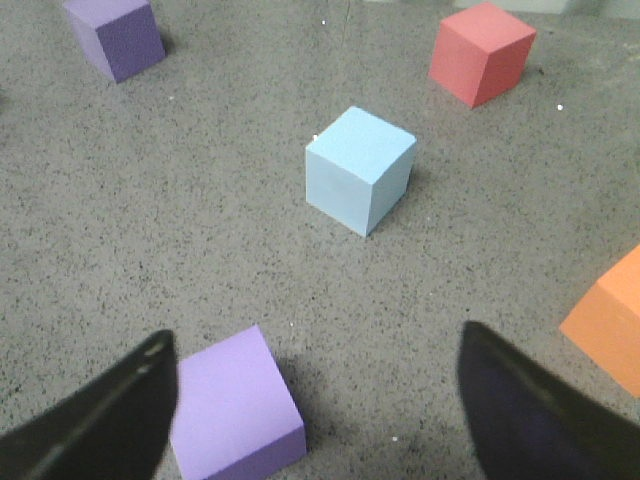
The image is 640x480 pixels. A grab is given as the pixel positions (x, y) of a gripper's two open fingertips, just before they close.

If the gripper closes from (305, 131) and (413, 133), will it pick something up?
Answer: No

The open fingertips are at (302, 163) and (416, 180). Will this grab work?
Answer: Yes

